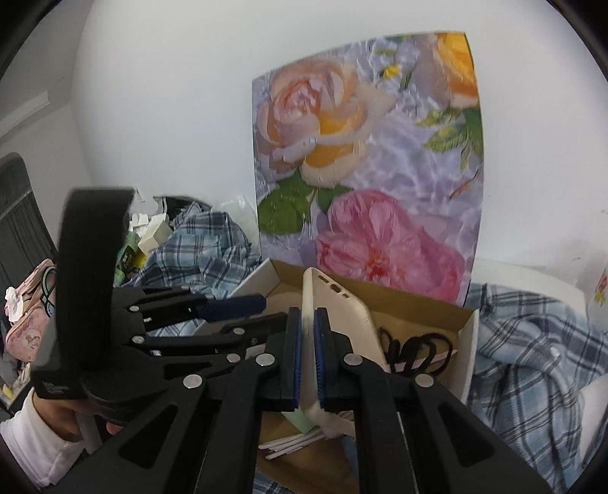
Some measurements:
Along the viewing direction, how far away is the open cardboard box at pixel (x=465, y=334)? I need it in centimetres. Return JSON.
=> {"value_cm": 15.6}
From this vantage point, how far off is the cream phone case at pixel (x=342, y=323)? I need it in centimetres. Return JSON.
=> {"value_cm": 17.6}
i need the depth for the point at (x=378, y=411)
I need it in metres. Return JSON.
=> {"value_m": 0.052}
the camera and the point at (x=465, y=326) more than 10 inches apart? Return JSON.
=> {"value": false}
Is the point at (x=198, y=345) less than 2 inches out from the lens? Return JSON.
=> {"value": false}
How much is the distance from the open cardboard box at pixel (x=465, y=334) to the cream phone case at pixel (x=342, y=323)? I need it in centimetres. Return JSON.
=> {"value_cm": 11.2}
